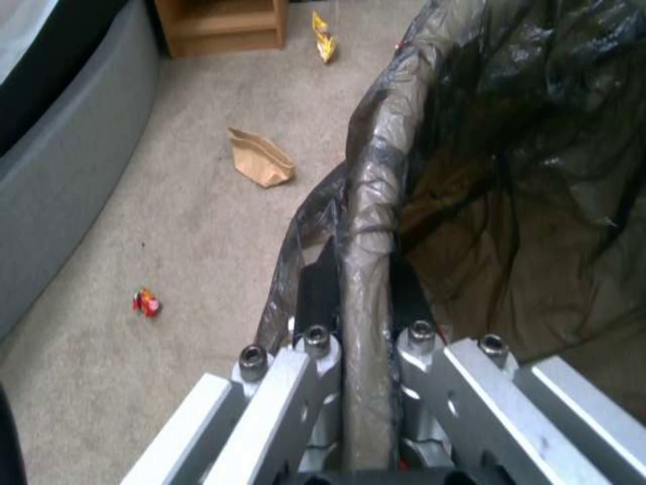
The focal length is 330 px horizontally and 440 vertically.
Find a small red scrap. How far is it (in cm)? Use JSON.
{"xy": [145, 300], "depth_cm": 64.7}
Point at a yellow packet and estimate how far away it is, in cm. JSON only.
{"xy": [326, 42], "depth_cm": 108.6}
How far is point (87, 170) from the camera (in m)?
0.726
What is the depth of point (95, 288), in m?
0.676
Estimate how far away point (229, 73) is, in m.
1.067
